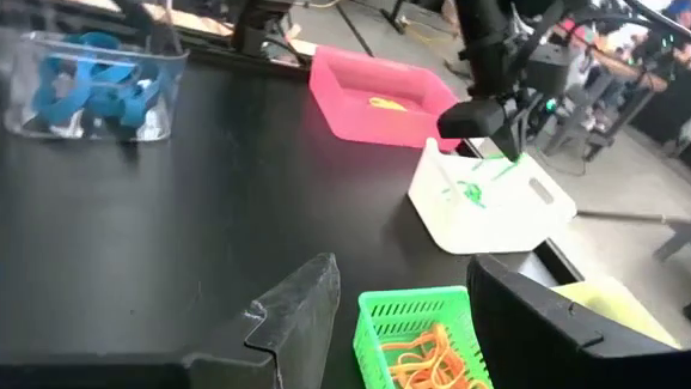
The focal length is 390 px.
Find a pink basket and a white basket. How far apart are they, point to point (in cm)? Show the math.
Pink basket: at (383, 97), depth ≈ 75.0 cm
White basket: at (497, 223), depth ≈ 45.2 cm
Difference across the image ≈ 26.2 cm
Depth difference = 75.0 - 45.2 = 29.8 cm
Total distance = sqrt(difference across the image^2 + depth difference^2) = sqrt(26.2^2 + 29.8^2) = 39.7 cm
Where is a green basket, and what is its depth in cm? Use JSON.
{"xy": [399, 312], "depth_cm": 33.0}
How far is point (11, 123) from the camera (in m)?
0.367
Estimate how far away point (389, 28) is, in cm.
442.9
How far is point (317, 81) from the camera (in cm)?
63.2
